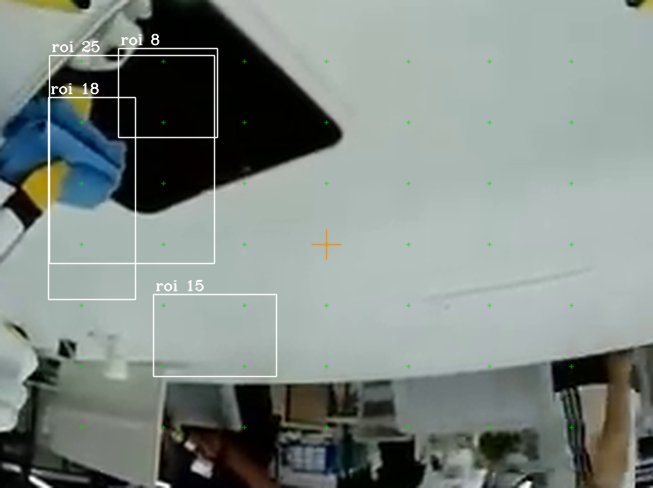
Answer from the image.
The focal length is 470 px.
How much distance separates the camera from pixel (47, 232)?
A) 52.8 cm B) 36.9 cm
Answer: A
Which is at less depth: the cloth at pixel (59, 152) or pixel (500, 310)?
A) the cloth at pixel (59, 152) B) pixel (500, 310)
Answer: A
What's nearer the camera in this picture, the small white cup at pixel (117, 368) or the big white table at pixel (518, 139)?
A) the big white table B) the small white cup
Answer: A
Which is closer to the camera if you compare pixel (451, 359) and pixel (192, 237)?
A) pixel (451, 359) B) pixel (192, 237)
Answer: B
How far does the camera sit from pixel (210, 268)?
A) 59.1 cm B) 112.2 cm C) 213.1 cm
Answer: A
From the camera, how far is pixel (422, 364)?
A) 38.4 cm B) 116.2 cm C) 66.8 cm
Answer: B
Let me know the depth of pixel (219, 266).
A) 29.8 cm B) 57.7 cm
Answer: B
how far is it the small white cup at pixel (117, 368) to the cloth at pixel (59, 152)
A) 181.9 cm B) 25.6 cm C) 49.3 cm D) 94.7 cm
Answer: D
